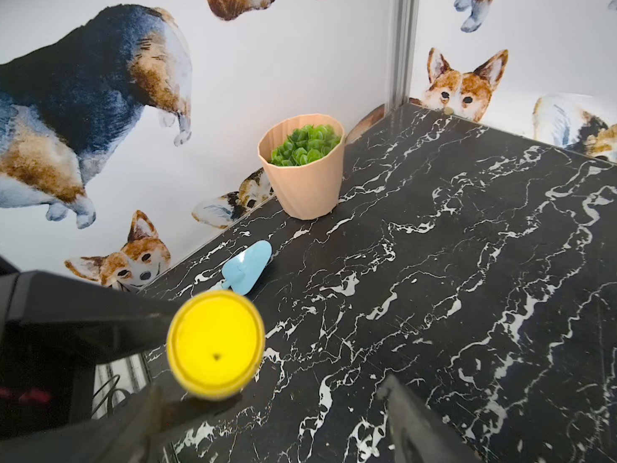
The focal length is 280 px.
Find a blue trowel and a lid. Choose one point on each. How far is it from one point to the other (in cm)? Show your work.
Blue trowel: at (248, 266), depth ≈ 44.3 cm
Lid: at (216, 345), depth ≈ 8.9 cm
Gap across the image ≈ 2.6 cm
Depth gap = 44.3 − 8.9 = 35.4 cm
Total distance = √(gap across the image² + depth gap²) = √(2.6² + 35.4²) = 35.5 cm
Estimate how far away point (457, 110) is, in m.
0.587
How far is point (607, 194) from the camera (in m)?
0.385
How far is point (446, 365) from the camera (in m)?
0.309
